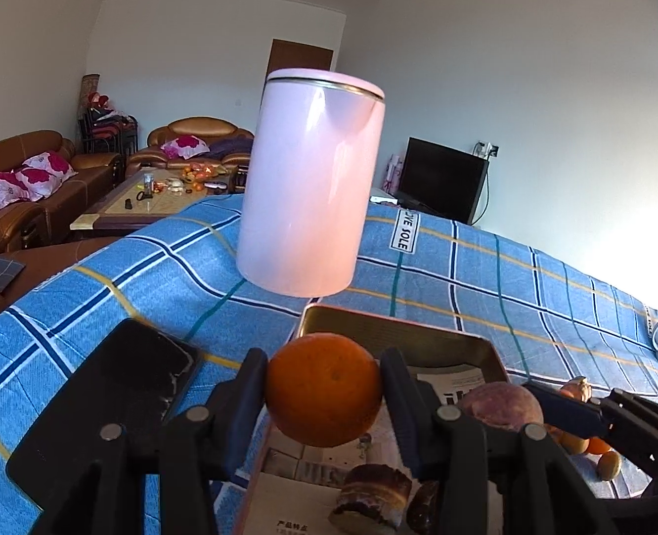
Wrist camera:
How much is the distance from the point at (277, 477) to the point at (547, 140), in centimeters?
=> 176.8 cm
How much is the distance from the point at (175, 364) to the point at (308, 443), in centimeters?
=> 12.3 cm
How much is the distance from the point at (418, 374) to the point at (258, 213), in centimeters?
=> 20.1 cm
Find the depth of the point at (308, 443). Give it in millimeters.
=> 98 mm
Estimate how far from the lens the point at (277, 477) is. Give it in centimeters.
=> 13.0 cm
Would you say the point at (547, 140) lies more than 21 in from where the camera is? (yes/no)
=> Yes
